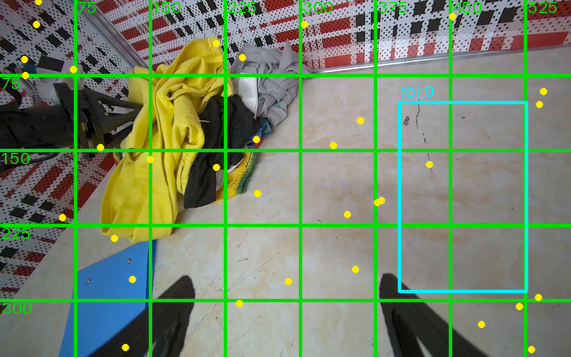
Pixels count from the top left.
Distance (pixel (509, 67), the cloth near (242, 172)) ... 48.7 centimetres.
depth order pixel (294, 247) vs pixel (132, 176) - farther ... Pixel (132, 176).
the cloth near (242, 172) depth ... 37.3 centimetres.
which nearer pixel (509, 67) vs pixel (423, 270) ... Pixel (423, 270).
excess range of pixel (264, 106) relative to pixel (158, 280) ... 9.7 centimetres.
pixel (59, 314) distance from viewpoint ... 36.4 centimetres.
